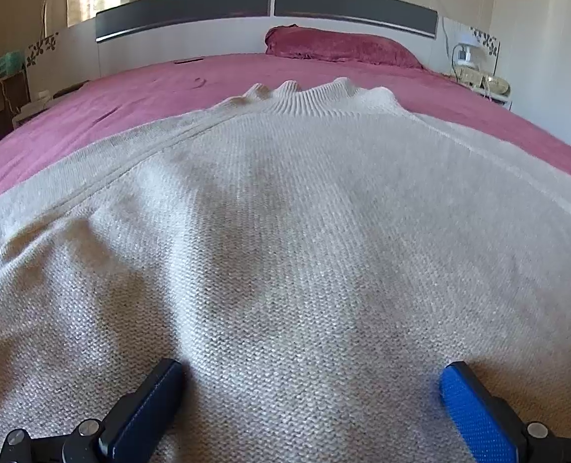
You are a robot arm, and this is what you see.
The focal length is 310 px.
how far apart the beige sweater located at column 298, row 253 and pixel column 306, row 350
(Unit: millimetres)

53 mm

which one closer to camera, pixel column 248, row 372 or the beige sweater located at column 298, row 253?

pixel column 248, row 372

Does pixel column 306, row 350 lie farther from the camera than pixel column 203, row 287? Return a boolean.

false

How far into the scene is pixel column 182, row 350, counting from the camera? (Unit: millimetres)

109 mm

